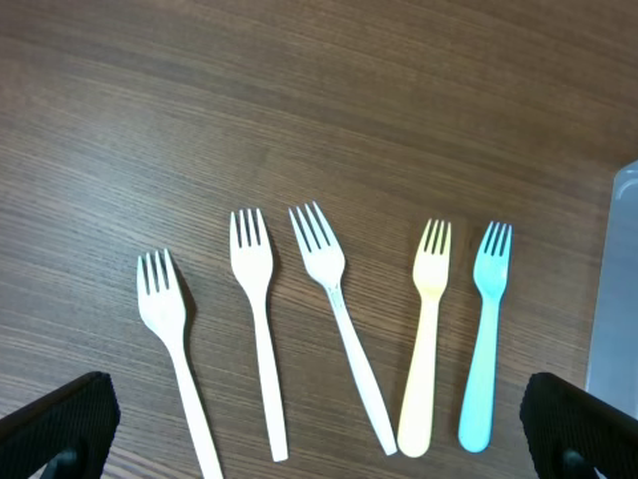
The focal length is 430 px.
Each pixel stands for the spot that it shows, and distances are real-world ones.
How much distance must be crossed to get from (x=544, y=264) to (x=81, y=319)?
1.081ft

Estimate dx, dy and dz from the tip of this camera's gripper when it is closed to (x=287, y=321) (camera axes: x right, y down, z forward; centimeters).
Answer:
(-2.1, 2.2, 19.9)

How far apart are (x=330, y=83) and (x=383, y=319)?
0.185 m

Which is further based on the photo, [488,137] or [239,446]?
[488,137]

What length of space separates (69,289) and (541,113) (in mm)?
379

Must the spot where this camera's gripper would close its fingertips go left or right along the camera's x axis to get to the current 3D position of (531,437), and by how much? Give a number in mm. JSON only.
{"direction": "right", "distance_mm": 46}

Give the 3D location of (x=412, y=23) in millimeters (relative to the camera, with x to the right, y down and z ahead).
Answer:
(78, -179, 356)

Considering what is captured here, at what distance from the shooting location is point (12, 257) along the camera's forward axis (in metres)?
0.284

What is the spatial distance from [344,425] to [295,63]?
0.268 metres

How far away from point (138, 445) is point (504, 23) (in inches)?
16.79

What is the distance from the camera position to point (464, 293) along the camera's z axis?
1.023ft

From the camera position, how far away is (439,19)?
0.360 meters

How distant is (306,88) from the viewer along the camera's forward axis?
0.333 m

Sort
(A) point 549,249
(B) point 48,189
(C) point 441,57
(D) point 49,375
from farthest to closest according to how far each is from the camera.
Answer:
(C) point 441,57, (A) point 549,249, (B) point 48,189, (D) point 49,375

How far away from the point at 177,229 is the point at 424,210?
17.9cm

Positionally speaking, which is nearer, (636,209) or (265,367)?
(265,367)

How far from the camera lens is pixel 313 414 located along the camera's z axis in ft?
0.931

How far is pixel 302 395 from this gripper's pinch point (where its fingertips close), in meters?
0.203

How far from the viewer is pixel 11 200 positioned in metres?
0.292

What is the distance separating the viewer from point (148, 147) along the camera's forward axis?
1.016ft

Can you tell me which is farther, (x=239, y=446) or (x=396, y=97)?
(x=396, y=97)

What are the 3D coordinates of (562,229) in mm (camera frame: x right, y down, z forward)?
(189, -8, 331)

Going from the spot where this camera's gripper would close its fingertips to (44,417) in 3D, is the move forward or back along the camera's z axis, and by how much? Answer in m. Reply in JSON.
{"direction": "back", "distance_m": 0.023}

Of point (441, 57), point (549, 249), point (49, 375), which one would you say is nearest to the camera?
point (49, 375)

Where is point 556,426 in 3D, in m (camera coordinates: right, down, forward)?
(0.046, 0.036, 0.082)

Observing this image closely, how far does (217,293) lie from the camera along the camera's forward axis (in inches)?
11.55

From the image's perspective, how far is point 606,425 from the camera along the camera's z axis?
0.068 metres
